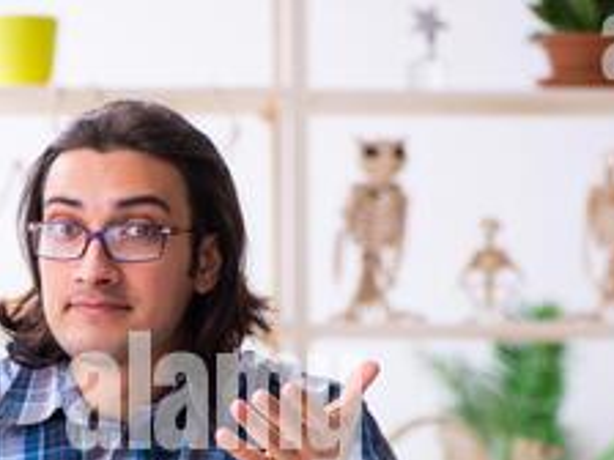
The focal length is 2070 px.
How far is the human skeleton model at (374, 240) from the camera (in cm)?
424.2
